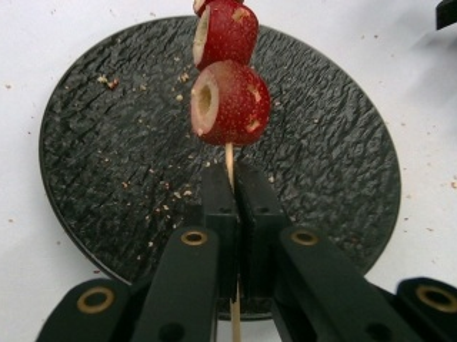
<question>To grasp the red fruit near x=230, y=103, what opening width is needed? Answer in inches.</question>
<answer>1.2 inches, roughly.</answer>
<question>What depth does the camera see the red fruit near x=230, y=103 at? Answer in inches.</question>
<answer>4.4 inches.</answer>
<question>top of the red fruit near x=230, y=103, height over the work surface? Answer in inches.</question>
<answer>It reaches 3.4 inches.</answer>
